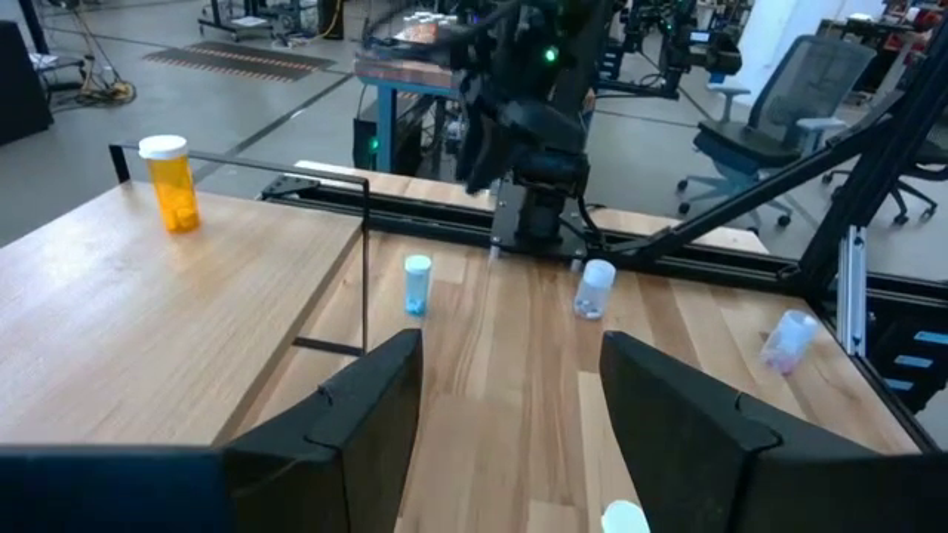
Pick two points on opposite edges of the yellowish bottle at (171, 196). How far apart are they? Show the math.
Physical size ≈ 6.5 cm
Edges: (161, 135), (177, 231)
Size in pixels = √((177 - 161)² + (231 - 135)²) = 97 px
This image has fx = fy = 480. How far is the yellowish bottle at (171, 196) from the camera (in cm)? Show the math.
Distance from the camera = focal length · physical size / size in pixels = 480 · 6.5 / 97 = 32.2 cm
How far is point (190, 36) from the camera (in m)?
4.803
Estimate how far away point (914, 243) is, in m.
2.693
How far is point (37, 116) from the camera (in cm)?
272.2
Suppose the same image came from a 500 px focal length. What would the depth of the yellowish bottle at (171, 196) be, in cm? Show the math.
Distance from the camera = focal length · physical size / size in pixels = 500 · 6.5 / 97 = 33.5 cm
